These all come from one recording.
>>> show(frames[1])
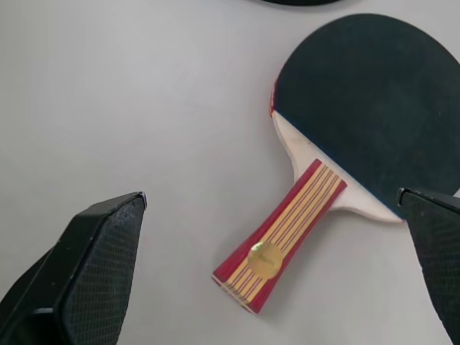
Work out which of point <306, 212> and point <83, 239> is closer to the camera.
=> Point <83, 239>
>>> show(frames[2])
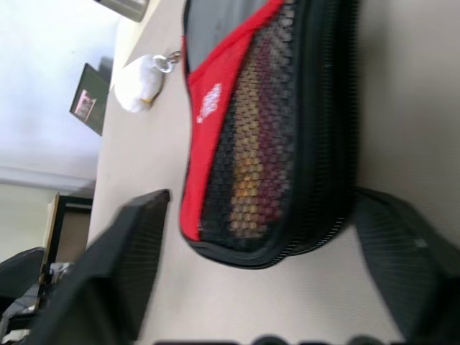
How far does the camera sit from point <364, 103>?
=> Approximately 113 mm
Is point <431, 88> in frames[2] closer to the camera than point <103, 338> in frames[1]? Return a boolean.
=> False
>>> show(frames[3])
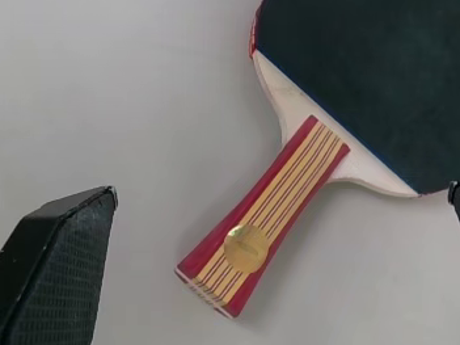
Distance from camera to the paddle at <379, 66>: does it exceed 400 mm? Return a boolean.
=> False
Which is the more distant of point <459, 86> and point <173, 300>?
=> Point <459, 86>
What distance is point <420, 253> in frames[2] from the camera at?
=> Approximately 65 mm
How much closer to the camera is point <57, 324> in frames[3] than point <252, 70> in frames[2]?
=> 60 mm
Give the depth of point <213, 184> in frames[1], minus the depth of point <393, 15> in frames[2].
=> 140 mm
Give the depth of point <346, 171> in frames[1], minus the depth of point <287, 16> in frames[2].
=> 144 mm
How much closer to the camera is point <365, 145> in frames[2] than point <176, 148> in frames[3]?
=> 135 mm
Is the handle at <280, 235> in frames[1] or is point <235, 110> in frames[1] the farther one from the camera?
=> Point <235, 110> in frames[1]
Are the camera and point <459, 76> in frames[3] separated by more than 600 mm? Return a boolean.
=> False
